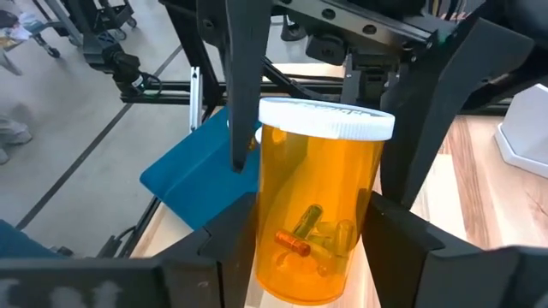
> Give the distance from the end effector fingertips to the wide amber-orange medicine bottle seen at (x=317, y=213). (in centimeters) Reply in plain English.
The wide amber-orange medicine bottle seen at (x=317, y=213) is located 2 cm from the end effector's fingertips.
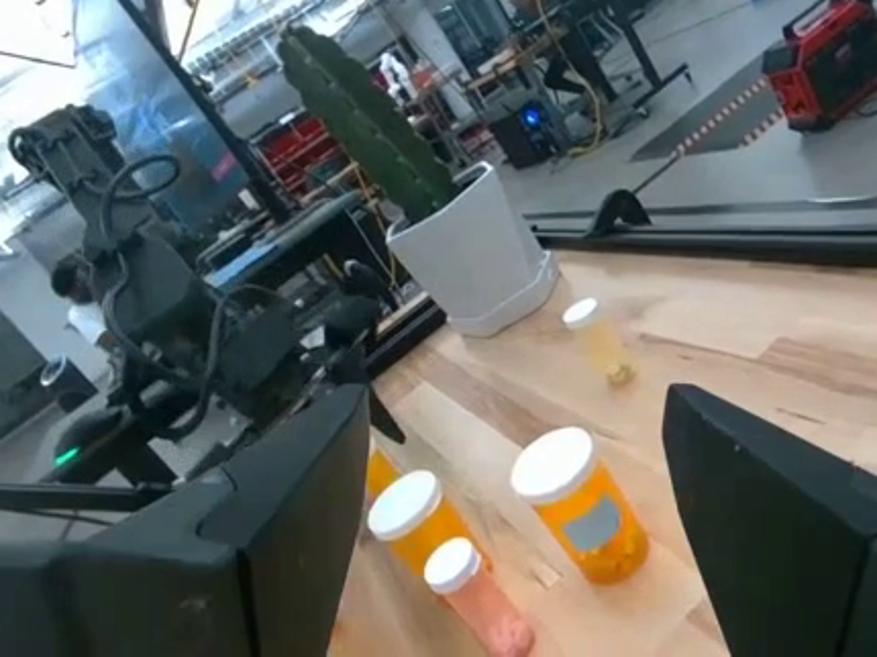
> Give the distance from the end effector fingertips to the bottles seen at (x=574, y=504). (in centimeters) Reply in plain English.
The bottles seen at (x=574, y=504) is located 22 cm from the end effector's fingertips.
